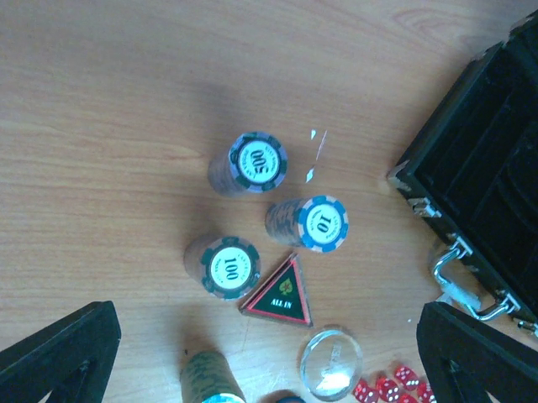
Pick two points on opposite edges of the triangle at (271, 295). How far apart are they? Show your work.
True size ≈ 5.5 cm
Opposite edges: (245, 301), (305, 289)
Size in pixels = √((305 − 245)² + (301 − 289)²) = 61 px
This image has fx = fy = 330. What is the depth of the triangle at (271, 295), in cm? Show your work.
Distance = focal length × true size ÷ size in pixels = 330 × 5.5 ÷ 61 = 29.8 cm
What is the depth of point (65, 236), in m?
0.23
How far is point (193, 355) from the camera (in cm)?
26.1
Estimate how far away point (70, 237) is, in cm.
23.4
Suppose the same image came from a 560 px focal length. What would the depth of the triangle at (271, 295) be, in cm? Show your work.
Distance = focal length × true size ÷ size in pixels = 560 × 5.5 ÷ 61 = 50.5 cm
